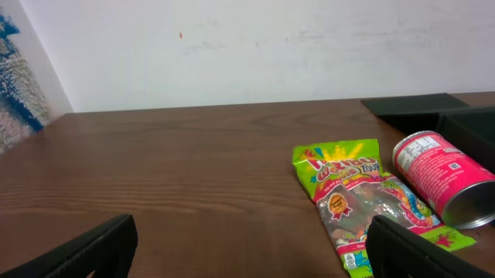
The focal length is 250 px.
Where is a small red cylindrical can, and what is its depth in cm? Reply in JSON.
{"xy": [454, 184], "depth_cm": 25.5}
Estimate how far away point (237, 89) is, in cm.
62.1
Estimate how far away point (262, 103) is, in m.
0.621
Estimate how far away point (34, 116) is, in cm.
60.9
